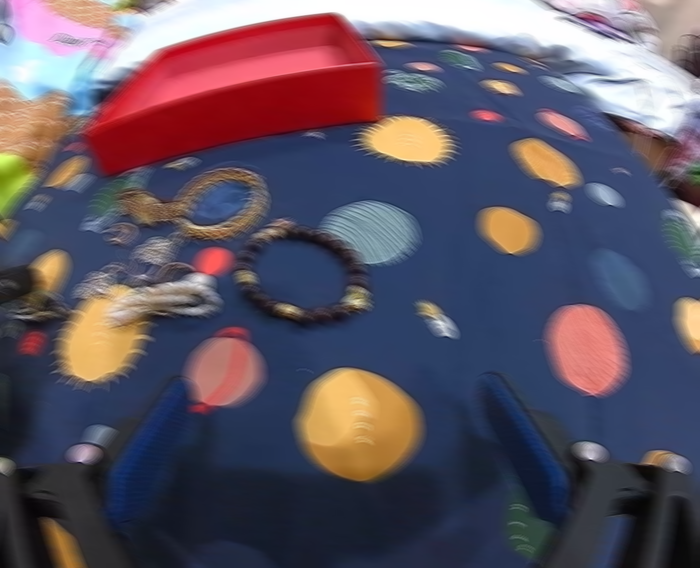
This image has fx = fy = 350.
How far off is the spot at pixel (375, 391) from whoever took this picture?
14.0 cm
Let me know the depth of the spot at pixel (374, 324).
15.8 cm
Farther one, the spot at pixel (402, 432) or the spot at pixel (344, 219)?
The spot at pixel (344, 219)
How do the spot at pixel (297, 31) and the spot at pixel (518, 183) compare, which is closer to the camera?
The spot at pixel (518, 183)
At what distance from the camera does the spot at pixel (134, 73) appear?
38.1 cm
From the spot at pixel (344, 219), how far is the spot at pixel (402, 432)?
11.8 cm
